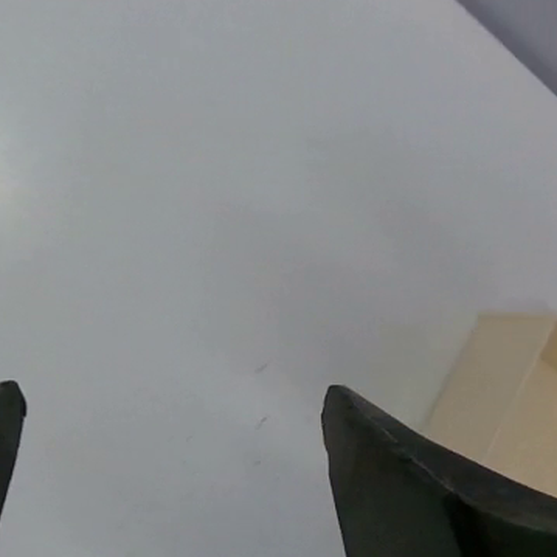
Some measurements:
How far ahead along the tool axis is the pale wooden box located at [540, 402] from the TCP? Use a full sentence.
The forward offset of the pale wooden box from the gripper's fingertips along the approach axis is 0.163 metres.
Left or right: where is the pale wooden box relative to the jaws? Use a full sentence.
The pale wooden box is positioned to the gripper's right.
